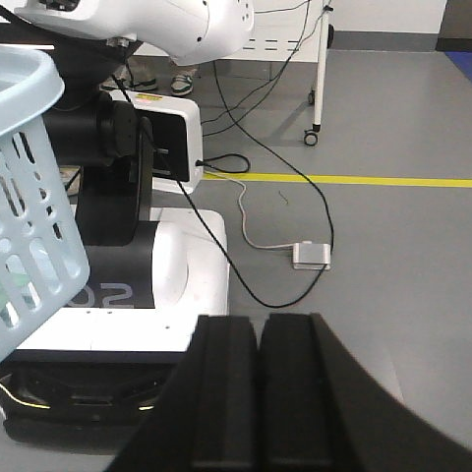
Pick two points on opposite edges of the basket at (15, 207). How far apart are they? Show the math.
Physical span ~ 19.3 cm
Endpoints: (15, 48), (15, 347)
Apparent span = 347 - 48 = 299 px
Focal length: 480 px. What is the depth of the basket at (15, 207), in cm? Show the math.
Depth = focal length * physical span / apparent span = 480 * 19.3 / 299 = 31.0 cm
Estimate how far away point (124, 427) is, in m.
0.982
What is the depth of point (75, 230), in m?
0.341
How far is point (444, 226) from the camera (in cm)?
162.3
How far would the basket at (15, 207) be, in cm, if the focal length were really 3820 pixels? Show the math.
Depth = focal length * physical span / apparent span = 3820 * 19.3 / 299 = 246.6 cm
